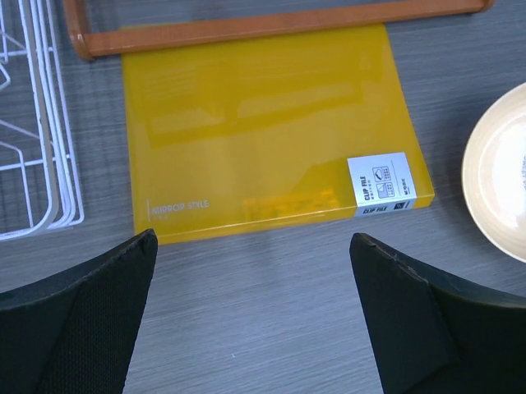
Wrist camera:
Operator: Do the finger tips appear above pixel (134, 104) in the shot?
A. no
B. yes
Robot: A
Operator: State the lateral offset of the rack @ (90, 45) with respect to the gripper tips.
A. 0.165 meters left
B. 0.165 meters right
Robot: A
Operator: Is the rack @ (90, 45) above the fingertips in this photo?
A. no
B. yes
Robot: B
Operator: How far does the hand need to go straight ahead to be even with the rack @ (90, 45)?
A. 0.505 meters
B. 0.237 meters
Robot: B
